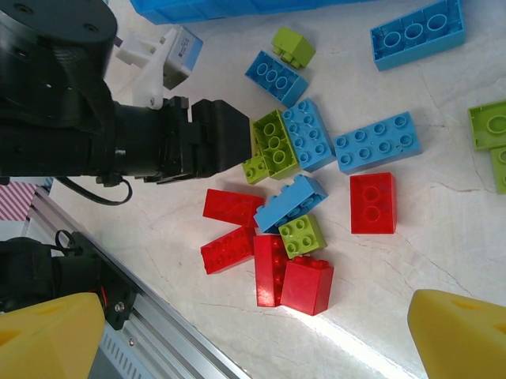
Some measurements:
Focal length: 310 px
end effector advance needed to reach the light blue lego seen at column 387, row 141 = 17.2 centimetres.
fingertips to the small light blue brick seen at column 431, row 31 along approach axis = 20.1 centimetres.
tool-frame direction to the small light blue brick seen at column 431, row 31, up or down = Up.
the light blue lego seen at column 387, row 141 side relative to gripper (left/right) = Right.
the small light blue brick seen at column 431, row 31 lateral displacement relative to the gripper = Right: 13.8 centimetres.
